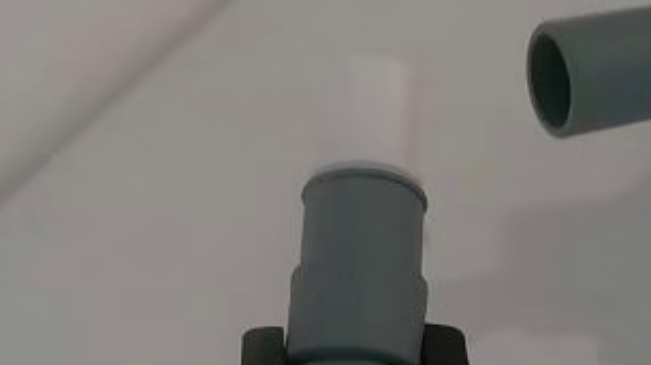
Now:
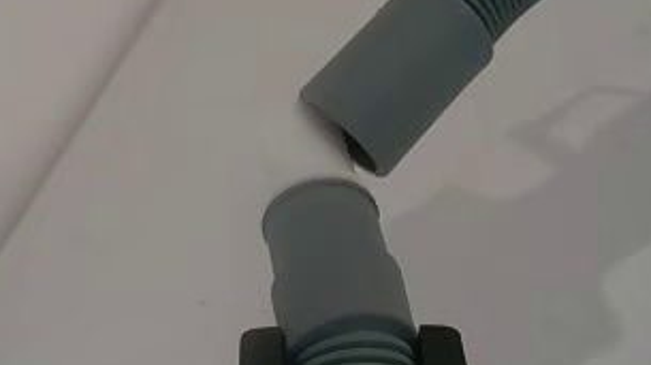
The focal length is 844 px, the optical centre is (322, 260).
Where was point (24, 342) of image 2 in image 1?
[101, 198]
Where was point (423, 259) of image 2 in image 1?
[568, 249]
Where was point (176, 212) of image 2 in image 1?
[302, 114]
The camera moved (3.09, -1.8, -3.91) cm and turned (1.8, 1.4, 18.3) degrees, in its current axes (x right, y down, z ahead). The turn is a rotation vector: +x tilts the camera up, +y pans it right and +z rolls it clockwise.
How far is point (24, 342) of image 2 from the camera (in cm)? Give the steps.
In image 1: (101, 198)
Lens distortion: small
Without the rotation = (101, 198) rotated by (-1.8, -1.4, -18.3) degrees = (75, 300)
Disparity in x = 75 − 24 = 51 px
Pixels from centre = 75 − 322 = -247 px
Depth = (focal length × move right − pixels from centre × move ahead) / disparity = (844 × 3.09 − (-247) × (-3.91)) / 51 = (2607.96 − 965.77) / 51 = 1642.19 / 51 = 32.2 cm
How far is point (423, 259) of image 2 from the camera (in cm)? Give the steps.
In image 1: (568, 249)
Lens distortion: small
Without the rotation = (568, 249) rotated by (-1.8, -1.4, -18.3) degrees = (534, 202)
Disparity in x = 534 − 423 = 111 px
Pixels from centre = 534 − 322 = 212 px
Depth = (focal length × move right − pixels from centre × move ahead) / disparity = (844 × 3.09 − 212 × (-3.91)) / 111 = (2607.96 − (-828.92)) / 111 = 3436.88 / 111 = 31.0 cm
